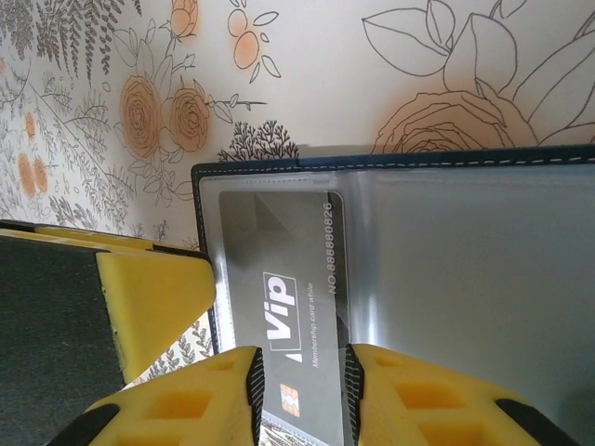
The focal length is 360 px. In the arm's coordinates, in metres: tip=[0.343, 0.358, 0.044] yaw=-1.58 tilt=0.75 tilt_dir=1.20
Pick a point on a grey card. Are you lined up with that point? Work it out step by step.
Grey card: at (289, 269)
Where the gripper would land, going straight down: (354, 327)
Gap right in the picture ≈ -0.023 m
Gap up in the picture ≈ 0.015 m
Picture right, in the arm's axes = (cos(yaw), sin(yaw)) = (cos(-1.58), sin(-1.58)) = (-0.009, -1.000)
Picture up, in the arm's axes = (-sin(yaw), cos(yaw)) = (1.000, -0.009)
Move = gap right · picture right + gap up · picture up = -0.023 · (-0.009, -1.000) + 0.015 · (1.000, -0.009) = (0.015, 0.023) m
Target = tip + move = (0.343, 0.358) + (0.015, 0.023) = (0.358, 0.381) m
Length of the move = √(0.015² + 0.023²) = 0.027 m
Lined up (within 0.02 m)? 0.027 ≥ 0.02, so no
